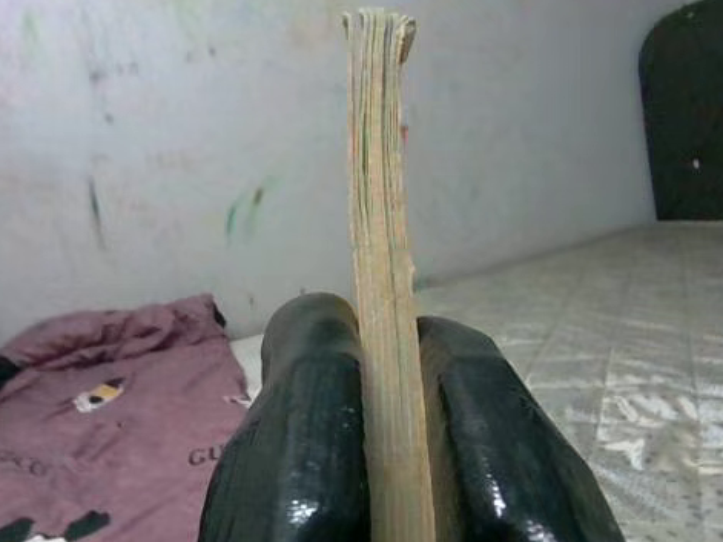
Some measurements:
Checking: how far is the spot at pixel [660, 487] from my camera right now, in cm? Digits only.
52.7

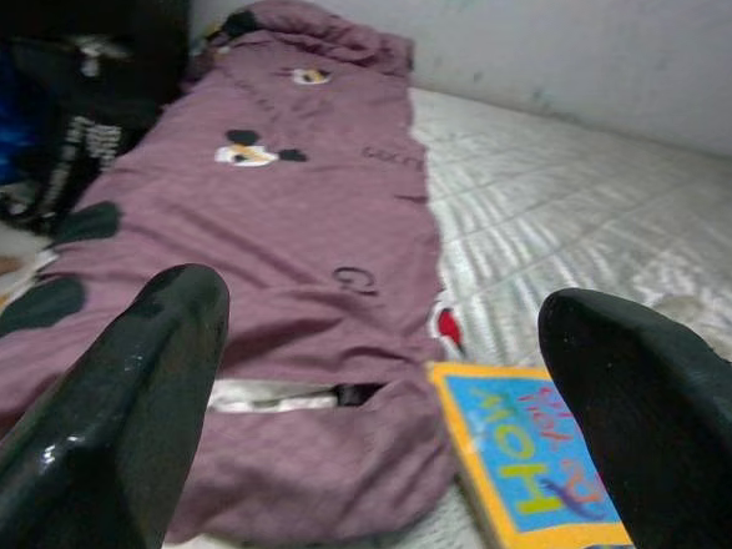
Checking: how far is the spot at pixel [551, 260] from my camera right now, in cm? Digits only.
71.4

